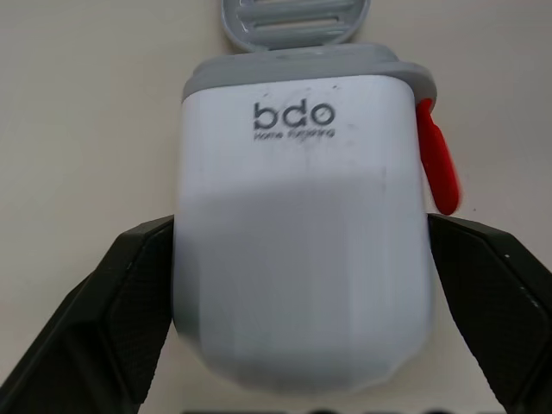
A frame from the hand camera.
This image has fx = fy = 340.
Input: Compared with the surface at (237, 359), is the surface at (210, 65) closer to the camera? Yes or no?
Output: no
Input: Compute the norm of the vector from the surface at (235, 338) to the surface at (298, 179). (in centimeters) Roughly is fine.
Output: Roughly 4cm.
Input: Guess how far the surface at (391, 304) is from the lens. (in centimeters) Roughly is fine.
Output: 7cm.
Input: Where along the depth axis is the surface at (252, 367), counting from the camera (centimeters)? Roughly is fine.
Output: Estimated at 7cm.
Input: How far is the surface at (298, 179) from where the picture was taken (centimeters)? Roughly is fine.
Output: It's about 8cm away.
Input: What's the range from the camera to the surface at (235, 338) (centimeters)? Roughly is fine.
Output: Somewhere near 7cm.
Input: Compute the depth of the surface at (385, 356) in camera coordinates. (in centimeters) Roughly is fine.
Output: I'd say 7cm.
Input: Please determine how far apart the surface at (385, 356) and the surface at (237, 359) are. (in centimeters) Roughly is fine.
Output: Approximately 3cm.
